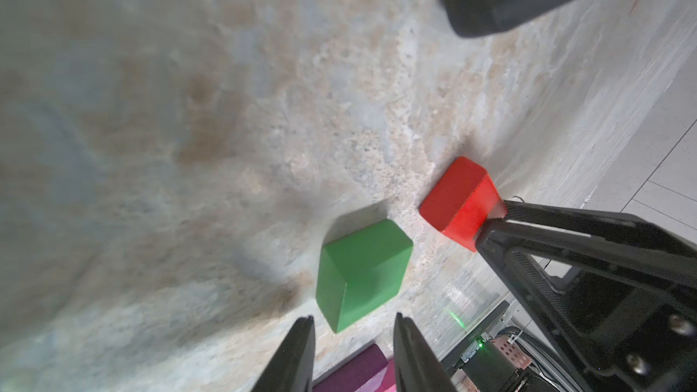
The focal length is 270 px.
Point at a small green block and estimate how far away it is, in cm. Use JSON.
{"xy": [365, 267], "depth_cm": 8.6}
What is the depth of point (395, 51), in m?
0.067
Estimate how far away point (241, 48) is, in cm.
4.7
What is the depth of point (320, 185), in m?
0.075
